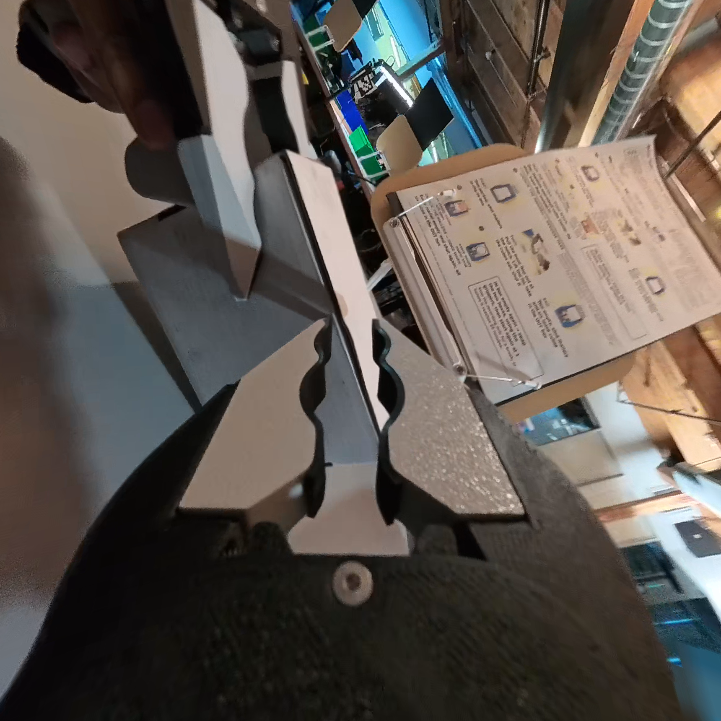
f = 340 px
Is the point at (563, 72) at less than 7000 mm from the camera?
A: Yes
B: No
A

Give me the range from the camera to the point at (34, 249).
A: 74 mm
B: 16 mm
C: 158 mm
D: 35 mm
C

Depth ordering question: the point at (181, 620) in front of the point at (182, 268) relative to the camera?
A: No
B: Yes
B

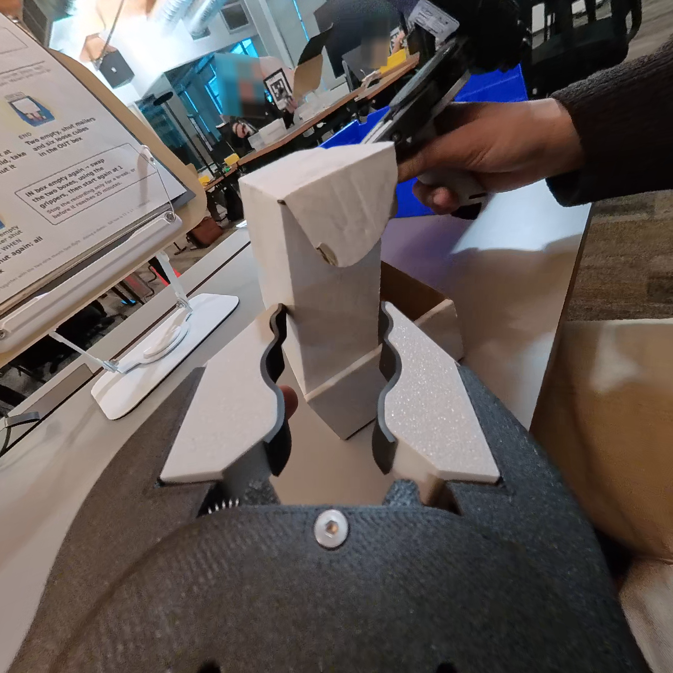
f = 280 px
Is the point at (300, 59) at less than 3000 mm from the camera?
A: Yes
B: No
A

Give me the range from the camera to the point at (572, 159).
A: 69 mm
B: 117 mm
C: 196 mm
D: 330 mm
C

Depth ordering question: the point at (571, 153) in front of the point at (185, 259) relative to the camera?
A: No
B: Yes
B

